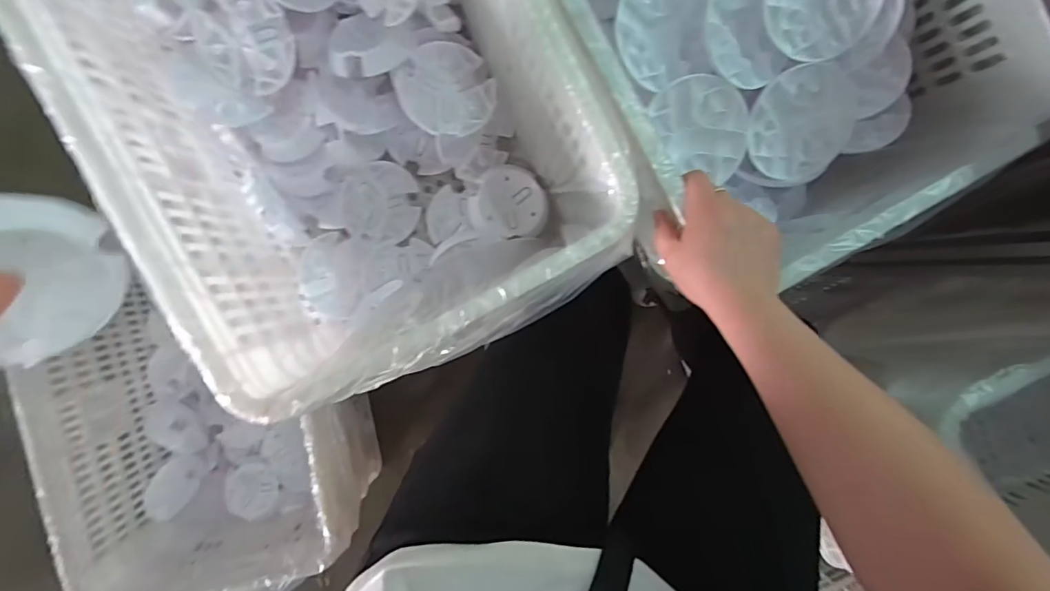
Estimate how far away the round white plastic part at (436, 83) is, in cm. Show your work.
Edges: (393, 85), (495, 85)
Actual span ~ 11.5 cm
Apparent span = 495 - 393 = 102 px
Focal length ~ 500 px
Distance = focal length * actual span / apparent span = 500 * 11.5 / 102 = 56.4 cm
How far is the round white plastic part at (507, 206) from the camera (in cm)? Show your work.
Edges: (467, 201), (547, 201)
Actual span ~ 10.4 cm
Apparent span = 547 - 467 = 80 px
Distance = focal length * actual span / apparent span = 500 * 10.4 / 80 = 65.0 cm
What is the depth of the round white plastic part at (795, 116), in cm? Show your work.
Edges: (801, 63), (801, 184)
Actual span ~ 11.8 cm
Apparent span = 184 - 63 = 121 px
Distance = focal length * actual span / apparent span = 500 * 11.8 / 121 = 48.8 cm
